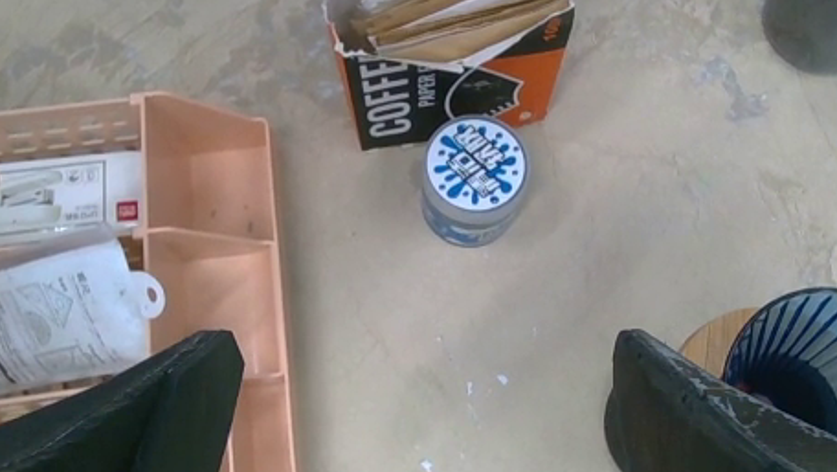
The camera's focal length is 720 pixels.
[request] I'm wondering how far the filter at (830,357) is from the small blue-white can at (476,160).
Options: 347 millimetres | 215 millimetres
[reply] 215 millimetres
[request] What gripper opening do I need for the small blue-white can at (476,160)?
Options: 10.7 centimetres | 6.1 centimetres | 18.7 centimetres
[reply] 6.1 centimetres
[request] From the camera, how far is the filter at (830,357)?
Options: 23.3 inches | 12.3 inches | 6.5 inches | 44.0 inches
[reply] 12.3 inches
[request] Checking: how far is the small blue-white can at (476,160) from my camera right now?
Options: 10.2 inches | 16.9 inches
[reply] 16.9 inches
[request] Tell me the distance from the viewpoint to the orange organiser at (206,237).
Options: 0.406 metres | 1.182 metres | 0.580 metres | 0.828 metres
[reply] 0.406 metres
